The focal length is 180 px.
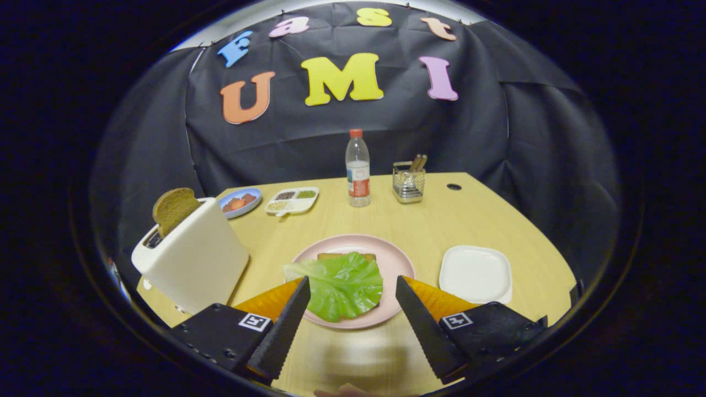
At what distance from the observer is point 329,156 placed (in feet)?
2.49

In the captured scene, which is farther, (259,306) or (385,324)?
(385,324)

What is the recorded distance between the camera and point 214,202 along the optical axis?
0.22 meters

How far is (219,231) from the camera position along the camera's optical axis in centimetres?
22.2

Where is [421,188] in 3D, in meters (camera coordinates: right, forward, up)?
(0.170, 0.459, 0.043)

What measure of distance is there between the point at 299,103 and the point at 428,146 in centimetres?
62.9

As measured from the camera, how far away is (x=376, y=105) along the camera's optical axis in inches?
26.03

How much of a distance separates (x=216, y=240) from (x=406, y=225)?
0.38m

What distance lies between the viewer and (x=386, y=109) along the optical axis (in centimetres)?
66.7

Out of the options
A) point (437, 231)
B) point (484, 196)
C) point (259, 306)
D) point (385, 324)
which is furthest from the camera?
point (484, 196)

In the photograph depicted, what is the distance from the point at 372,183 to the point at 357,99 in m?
0.44

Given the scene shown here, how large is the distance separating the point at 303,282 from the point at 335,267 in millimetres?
132

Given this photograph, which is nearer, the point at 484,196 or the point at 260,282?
the point at 260,282

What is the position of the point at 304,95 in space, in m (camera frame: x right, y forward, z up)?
(-0.237, 0.619, 0.536)

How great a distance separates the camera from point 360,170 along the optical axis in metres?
0.43

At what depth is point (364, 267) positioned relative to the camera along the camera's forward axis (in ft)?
0.82

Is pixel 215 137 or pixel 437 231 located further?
pixel 215 137

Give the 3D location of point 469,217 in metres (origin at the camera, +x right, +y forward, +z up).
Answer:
(0.286, 0.389, -0.045)

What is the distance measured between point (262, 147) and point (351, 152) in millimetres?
529

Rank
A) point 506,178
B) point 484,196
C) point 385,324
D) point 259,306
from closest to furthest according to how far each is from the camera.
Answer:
1. point 259,306
2. point 385,324
3. point 484,196
4. point 506,178

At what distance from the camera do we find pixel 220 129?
0.60 metres

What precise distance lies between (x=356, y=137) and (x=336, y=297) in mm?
378

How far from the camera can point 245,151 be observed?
0.69 metres
